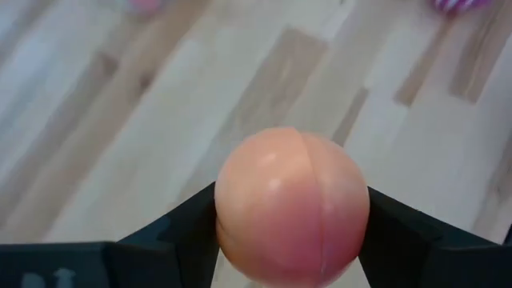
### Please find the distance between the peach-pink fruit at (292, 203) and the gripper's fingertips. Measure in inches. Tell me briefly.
1.4 inches away.

